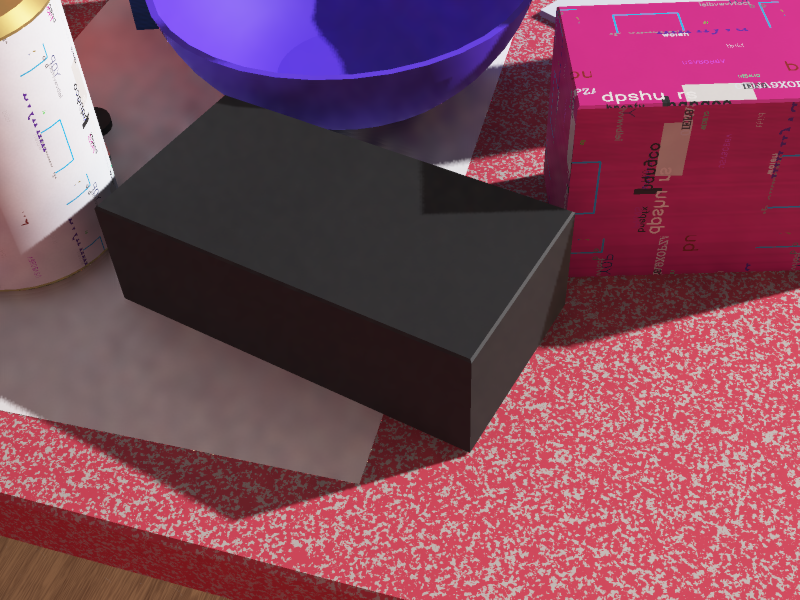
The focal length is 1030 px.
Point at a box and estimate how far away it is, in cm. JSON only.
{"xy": [344, 263], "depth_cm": 33.3}
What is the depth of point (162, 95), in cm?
48.3
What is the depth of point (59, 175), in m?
0.368
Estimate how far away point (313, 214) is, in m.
0.350
